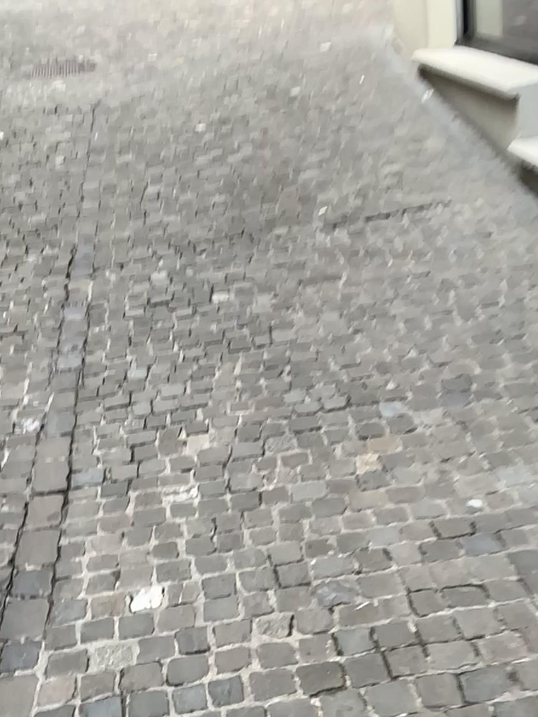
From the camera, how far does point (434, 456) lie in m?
3.11

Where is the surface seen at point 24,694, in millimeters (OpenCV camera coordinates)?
(-576, 792, 2336)

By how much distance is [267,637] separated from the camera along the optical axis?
242cm

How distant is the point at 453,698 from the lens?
218 centimetres

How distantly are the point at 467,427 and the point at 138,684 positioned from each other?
1.42 metres

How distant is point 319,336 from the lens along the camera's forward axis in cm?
405

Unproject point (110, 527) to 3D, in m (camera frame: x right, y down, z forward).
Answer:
(-0.47, 0.50, 2.94)

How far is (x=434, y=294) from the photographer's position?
4213mm

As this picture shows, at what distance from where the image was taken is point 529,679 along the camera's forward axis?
219 cm

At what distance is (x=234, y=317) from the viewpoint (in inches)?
169

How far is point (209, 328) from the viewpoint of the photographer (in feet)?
13.9

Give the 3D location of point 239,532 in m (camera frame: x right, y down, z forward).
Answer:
(-0.09, 0.50, 2.86)

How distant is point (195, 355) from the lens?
398cm
